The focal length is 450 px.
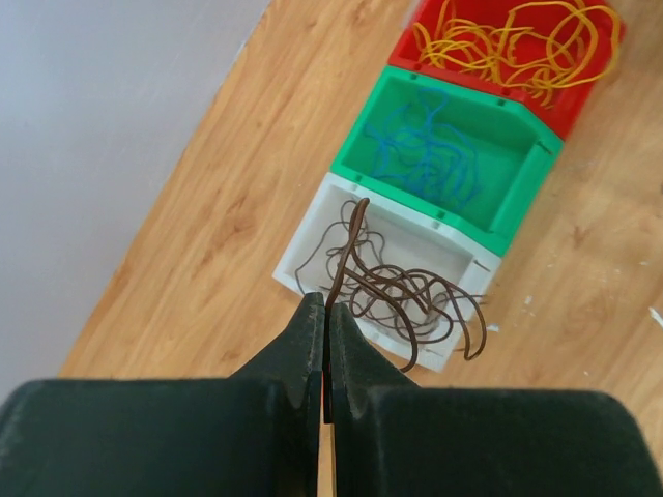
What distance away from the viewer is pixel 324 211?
45.1 centimetres

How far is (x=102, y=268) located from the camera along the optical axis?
62.8 centimetres

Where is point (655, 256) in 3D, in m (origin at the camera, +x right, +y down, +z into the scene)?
(0.283, 0.007, 0.389)

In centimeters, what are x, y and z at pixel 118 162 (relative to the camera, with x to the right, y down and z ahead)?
(-27.4, -11.1, 57.3)

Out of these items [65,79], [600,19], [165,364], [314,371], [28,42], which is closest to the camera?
[314,371]

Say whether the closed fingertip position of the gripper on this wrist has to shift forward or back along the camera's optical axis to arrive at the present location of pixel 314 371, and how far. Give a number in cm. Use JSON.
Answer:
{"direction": "back", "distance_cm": 6.2}

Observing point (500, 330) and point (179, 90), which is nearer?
point (500, 330)

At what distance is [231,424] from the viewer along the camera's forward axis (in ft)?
0.107

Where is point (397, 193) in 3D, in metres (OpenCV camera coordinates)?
(0.060, -0.051, 0.412)

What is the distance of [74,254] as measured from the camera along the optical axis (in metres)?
0.584

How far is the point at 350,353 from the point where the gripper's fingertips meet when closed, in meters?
0.054

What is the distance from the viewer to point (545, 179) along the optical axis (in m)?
0.438

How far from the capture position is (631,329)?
0.384 m

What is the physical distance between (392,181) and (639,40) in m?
0.272

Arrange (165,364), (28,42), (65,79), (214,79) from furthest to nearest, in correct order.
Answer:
(214,79)
(165,364)
(65,79)
(28,42)

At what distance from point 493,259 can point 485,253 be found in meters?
0.012

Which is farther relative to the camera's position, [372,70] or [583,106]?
[372,70]

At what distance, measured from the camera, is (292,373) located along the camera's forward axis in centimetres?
8.4

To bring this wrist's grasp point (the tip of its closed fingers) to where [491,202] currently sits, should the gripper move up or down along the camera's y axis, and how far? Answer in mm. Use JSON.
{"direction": "up", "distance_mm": 66}

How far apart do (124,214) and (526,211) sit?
0.511 metres

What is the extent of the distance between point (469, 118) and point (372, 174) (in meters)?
0.116

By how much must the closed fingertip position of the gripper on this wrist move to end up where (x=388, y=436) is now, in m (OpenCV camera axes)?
(0.005, -0.006, -0.116)

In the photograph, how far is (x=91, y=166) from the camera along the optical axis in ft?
1.793

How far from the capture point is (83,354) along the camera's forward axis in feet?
2.097

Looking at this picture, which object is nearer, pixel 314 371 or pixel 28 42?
pixel 314 371

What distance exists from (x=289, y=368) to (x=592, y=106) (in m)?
0.465

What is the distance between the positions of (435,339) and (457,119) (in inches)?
8.61
